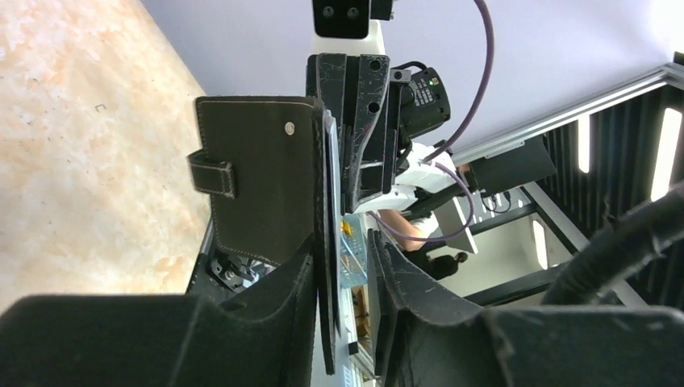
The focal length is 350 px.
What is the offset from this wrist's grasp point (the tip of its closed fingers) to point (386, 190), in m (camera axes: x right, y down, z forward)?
(0.030, -0.022, 0.120)

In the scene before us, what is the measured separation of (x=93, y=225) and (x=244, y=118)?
0.880ft

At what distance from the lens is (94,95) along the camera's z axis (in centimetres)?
38.6

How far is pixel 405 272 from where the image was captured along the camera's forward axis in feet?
0.340

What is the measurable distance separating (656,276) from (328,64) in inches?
169.58

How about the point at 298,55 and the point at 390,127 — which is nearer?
the point at 390,127

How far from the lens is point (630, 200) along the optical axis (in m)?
3.196

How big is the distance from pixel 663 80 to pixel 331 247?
3.316ft

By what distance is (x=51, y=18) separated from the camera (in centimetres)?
37.1

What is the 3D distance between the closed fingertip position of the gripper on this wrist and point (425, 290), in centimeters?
6.3

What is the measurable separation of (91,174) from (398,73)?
0.312m

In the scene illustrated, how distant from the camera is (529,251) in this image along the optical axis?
4946 mm

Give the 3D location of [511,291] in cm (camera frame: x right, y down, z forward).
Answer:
(201.9, 120.5, 426.5)

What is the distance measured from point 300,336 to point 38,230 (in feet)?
0.974

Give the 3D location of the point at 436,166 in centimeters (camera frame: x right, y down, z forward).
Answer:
(13.3, -4.0, 52.0)

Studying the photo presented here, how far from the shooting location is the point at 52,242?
0.281 metres

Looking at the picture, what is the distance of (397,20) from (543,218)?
4.728m

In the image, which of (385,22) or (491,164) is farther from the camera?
(491,164)

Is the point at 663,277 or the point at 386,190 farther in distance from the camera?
the point at 663,277

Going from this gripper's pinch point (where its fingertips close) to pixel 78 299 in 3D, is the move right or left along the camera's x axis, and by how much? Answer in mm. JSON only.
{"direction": "left", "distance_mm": 27}

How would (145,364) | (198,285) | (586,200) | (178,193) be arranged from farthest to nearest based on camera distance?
(586,200) > (178,193) > (198,285) > (145,364)

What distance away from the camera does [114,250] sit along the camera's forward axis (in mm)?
335

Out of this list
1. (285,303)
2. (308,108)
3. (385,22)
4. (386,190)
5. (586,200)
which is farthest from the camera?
(586,200)

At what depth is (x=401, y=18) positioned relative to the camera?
0.655m

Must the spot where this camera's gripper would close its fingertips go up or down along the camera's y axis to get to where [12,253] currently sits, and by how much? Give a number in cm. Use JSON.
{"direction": "down", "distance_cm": 2.4}

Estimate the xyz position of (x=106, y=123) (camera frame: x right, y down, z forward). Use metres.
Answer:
(-0.272, -0.078, 0.387)

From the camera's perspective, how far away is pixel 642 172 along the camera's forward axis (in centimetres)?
290.8
